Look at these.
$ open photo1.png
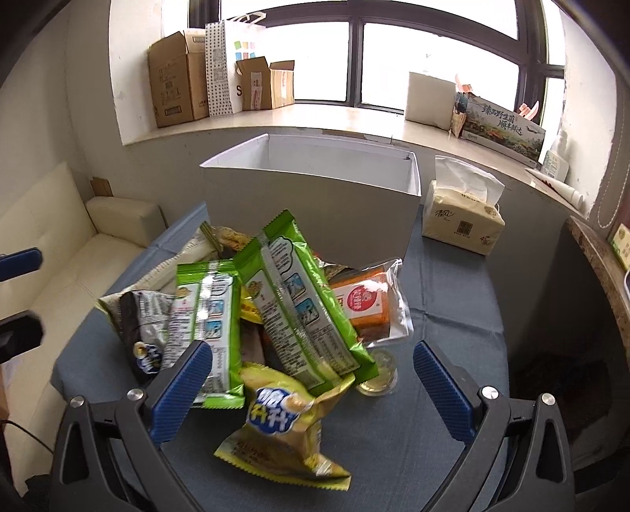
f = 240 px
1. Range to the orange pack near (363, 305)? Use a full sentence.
The camera is separated from the orange pack near (363, 305) by 196 mm.
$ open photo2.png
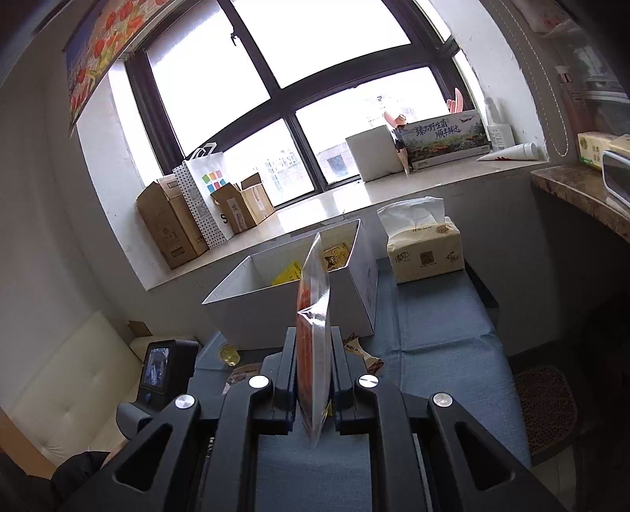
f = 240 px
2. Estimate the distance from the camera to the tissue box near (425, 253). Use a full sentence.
Along the camera's viewing axis, the tissue box near (425, 253) is 380 mm out.
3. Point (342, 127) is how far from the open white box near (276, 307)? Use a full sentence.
Measured point to point, the open white box near (276, 307) and point (342, 127) are 910 mm apart.
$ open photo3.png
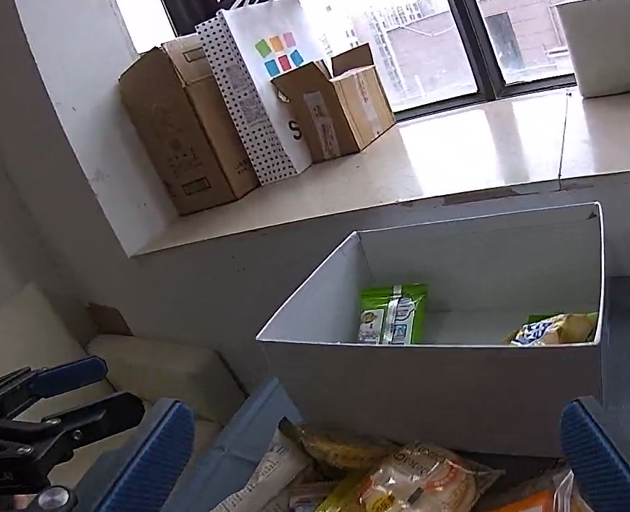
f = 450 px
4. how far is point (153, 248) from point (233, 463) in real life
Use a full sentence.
From point (233, 463) to point (153, 248) it is 613 mm.
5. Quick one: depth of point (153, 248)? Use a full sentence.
Seen from the camera, point (153, 248) lies at a depth of 935 mm.
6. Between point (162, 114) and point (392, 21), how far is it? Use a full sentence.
Between point (392, 21) and point (162, 114), the distance is 585 mm.
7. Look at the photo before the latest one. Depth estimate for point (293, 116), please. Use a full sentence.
In camera coordinates, point (293, 116) has a depth of 925 mm.
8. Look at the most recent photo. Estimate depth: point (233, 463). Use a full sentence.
Point (233, 463) lies at roughly 437 mm from the camera.
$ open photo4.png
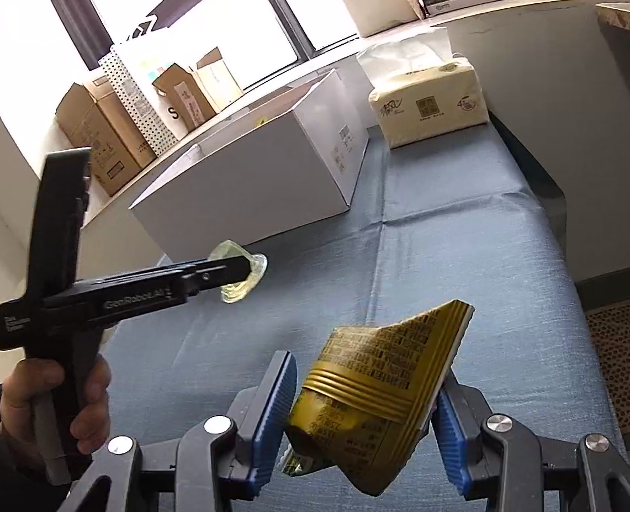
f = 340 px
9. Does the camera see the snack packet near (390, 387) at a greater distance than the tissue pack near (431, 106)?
no
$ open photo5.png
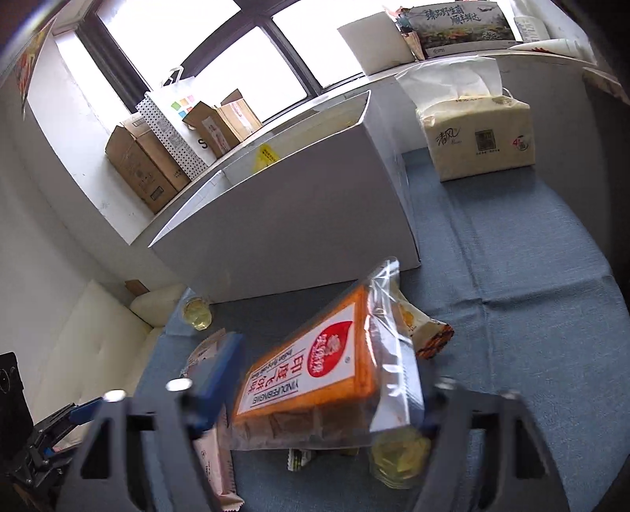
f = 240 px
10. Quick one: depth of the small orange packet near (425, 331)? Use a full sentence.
The camera is separated from the small orange packet near (425, 331) by 126 mm.
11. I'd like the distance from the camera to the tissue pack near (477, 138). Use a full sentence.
From the look of it, the tissue pack near (477, 138) is 178 mm from the camera.
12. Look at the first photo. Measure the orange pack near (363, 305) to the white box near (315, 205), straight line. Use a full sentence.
In the real scene, the orange pack near (363, 305) and the white box near (315, 205) are separated by 135 mm, point to point.
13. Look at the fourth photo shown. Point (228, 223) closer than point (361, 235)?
no
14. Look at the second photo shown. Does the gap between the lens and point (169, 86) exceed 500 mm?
yes
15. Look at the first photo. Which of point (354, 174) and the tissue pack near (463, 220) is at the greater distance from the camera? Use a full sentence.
Depth comparison of point (354, 174) and the tissue pack near (463, 220): the farther is point (354, 174).
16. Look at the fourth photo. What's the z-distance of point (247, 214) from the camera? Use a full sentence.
The camera's distance to point (247, 214) comes out to 387 mm.
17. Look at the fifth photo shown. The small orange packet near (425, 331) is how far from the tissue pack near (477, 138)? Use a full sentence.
As the crow flies, the tissue pack near (477, 138) to the small orange packet near (425, 331) is 210 mm.
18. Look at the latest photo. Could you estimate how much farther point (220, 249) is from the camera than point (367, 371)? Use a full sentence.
From the camera, point (220, 249) is more distant than point (367, 371) by 144 mm.
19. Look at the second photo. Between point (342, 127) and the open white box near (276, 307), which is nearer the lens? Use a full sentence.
When the open white box near (276, 307) and point (342, 127) are compared by distance to the camera, the closer is the open white box near (276, 307).
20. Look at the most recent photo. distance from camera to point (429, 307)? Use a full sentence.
Point (429, 307) appears at a camera distance of 154 mm.
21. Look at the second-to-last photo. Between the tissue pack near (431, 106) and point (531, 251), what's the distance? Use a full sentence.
The vector from the tissue pack near (431, 106) to point (531, 251) has a length of 248 mm.
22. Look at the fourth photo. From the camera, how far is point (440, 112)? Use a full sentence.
The camera is separated from point (440, 112) by 366 mm.
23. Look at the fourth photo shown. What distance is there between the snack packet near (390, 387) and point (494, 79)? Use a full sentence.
The distance of the snack packet near (390, 387) from point (494, 79) is about 520 mm.
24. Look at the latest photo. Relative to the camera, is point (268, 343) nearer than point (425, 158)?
yes
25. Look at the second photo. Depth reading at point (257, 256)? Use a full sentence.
Seen from the camera, point (257, 256) lies at a depth of 579 mm.
